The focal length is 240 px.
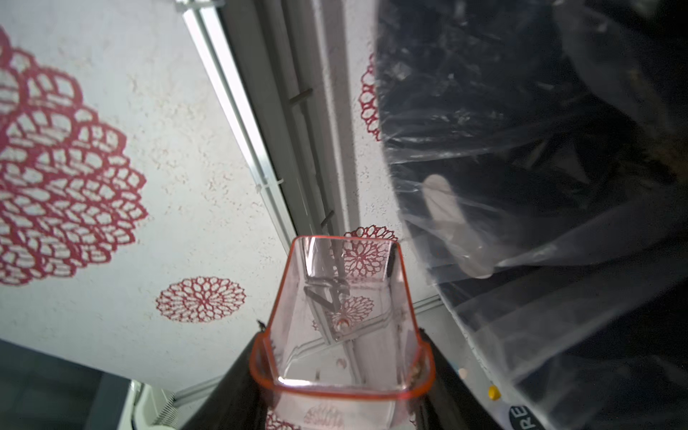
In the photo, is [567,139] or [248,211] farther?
[248,211]

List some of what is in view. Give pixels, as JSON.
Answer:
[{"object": "clear red-rimmed pencil sharpener tray", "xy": [342, 297]}]

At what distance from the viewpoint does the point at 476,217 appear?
16.7 cm

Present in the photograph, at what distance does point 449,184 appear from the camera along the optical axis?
7.05 inches

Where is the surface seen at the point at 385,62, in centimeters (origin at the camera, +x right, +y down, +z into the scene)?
(2.9, -9.1, 15.8)

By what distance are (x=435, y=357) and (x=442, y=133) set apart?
0.480 ft

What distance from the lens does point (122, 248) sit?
381mm

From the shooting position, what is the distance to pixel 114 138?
0.935 feet

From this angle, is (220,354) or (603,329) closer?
(603,329)

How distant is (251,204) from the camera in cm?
40.6

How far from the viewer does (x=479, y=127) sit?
17.5 centimetres

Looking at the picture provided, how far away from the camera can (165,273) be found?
442mm

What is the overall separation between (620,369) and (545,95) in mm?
152

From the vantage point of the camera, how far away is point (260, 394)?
0.271 ft

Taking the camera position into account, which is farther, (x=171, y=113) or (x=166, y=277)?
(x=166, y=277)

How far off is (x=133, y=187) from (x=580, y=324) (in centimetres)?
45.6

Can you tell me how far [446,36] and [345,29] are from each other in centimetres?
18.7

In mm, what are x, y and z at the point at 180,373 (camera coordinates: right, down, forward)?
(-470, 444, 702)
